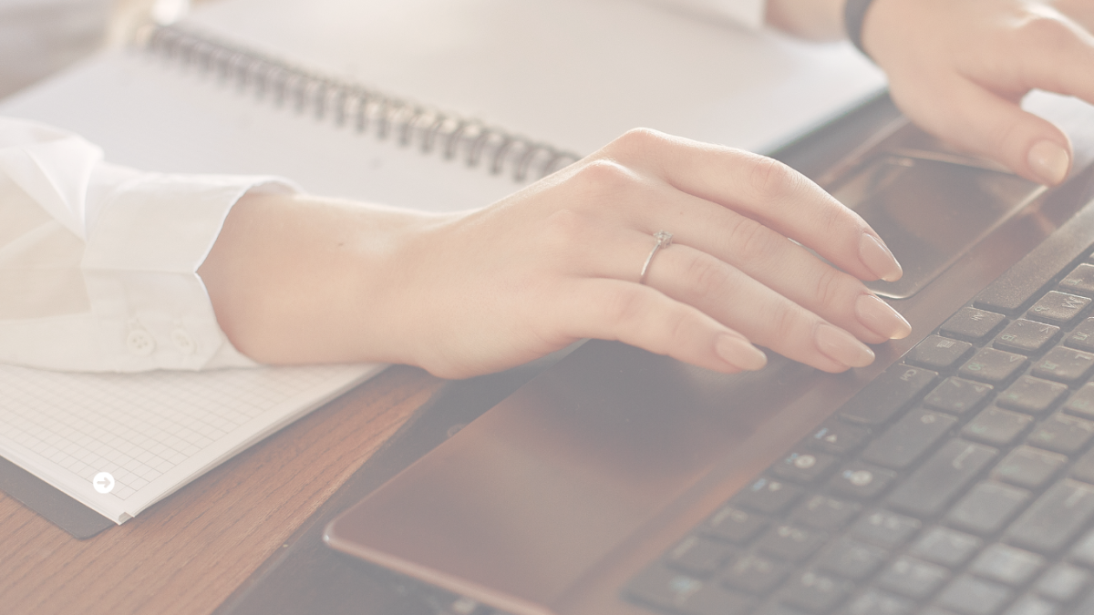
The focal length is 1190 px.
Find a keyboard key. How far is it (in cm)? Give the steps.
Location: (941, 477)
Edges: (897, 509), (989, 446)
Size in pixels = sqrt((989 - 897)^2 + (509 - 446)^2) = 112 px
Actual size: about 3.0 cm
Distance from the camera = focal length * actual size / size in pixels = 1190 * 3.0 / 112 = 31.9 cm
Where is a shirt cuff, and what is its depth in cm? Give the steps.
Location: (160, 271)
Edges: (141, 369), (180, 176)
Size in pixels = sqrt((180 - 141)^2 + (369 - 176)^2) = 197 px
Actual size: about 7.3 cm
Distance from the camera = focal length * actual size / size in pixels = 1190 * 7.3 / 197 = 44.1 cm
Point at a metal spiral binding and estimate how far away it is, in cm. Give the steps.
Location: (357, 104)
Edges: (148, 38), (574, 159)
Size in pixels = sqrt((574 - 148)^2 + (159 - 38)^2) = 443 px
Actual size: about 22.3 cm
Distance from the camera = focal length * actual size / size in pixels = 1190 * 22.3 / 443 = 59.9 cm
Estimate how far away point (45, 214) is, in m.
0.451
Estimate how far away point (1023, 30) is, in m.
0.478
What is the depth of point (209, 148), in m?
0.590
